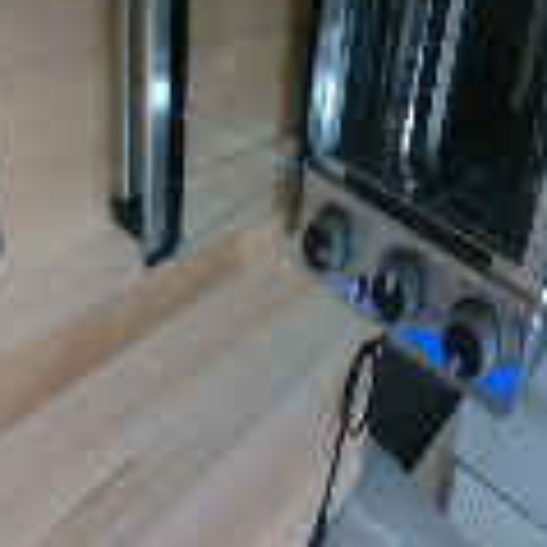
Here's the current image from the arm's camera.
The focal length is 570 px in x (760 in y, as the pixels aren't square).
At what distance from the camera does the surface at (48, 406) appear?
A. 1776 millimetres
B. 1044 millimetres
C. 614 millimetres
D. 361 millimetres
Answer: D
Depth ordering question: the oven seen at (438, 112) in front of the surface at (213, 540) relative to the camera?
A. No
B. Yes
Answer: B
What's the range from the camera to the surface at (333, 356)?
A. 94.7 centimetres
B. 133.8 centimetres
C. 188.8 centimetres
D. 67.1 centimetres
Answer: D
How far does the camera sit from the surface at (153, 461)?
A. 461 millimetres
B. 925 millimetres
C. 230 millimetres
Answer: A
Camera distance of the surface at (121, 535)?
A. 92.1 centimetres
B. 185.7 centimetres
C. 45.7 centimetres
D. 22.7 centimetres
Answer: C
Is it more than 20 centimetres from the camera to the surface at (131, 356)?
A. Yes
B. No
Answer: A
